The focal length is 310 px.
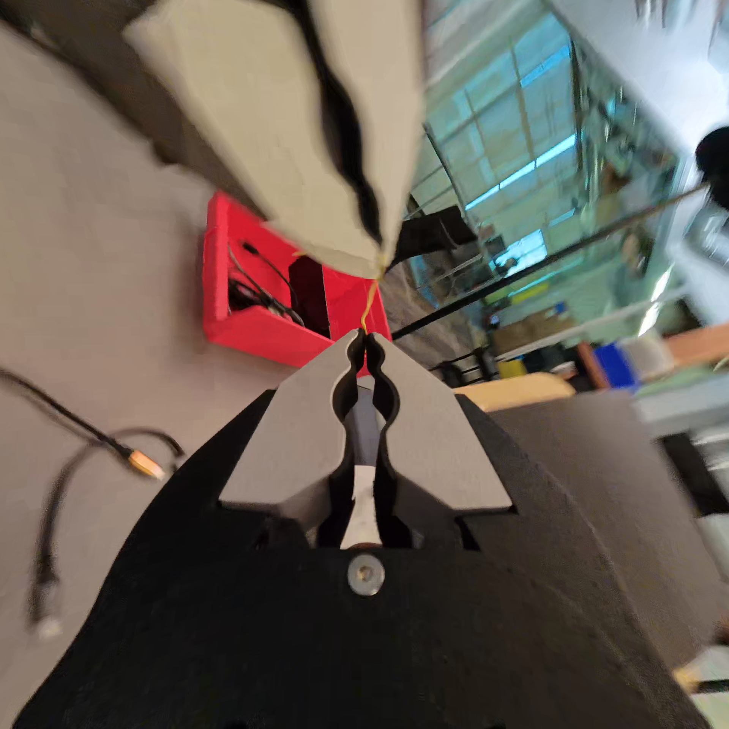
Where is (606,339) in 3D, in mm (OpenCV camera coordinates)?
(3477, -358, 4401)

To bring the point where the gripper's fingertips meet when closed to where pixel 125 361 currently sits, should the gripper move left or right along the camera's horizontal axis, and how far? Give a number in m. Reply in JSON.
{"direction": "left", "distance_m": 0.224}

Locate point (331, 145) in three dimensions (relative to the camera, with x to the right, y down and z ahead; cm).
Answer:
(-1.1, -7.2, 10.0)

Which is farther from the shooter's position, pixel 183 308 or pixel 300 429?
pixel 183 308

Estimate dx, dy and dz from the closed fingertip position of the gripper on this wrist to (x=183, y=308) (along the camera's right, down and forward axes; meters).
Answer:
(-0.210, -0.051, 0.204)

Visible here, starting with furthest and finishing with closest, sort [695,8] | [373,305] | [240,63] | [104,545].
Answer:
[695,8], [373,305], [104,545], [240,63]

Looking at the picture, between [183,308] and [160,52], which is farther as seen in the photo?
[183,308]

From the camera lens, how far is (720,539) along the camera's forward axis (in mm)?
2937

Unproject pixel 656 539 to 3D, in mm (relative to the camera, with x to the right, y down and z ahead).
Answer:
(359, 215, 376)

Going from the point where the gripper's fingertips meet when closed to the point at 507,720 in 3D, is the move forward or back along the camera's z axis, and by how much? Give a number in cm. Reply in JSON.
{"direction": "back", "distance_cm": 11.6}

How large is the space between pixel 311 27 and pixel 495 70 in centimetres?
588.6

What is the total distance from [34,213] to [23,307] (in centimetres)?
9.5

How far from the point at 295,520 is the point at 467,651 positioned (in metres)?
0.04

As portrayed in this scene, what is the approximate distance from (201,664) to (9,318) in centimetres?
32.4

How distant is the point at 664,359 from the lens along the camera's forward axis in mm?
1217

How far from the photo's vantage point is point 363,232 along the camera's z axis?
105mm

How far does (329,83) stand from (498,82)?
5993 mm

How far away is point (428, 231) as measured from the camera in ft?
3.68

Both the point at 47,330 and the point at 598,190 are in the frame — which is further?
the point at 598,190

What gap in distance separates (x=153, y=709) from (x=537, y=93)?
6.49 m

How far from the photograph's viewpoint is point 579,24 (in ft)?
9.95

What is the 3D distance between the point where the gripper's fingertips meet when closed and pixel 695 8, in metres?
4.51

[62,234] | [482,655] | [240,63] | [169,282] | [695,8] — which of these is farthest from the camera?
[695,8]

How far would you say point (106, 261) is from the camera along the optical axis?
30.5cm

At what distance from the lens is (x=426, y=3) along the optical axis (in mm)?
78

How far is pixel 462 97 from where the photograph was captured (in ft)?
14.39

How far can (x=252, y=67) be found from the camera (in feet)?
0.21
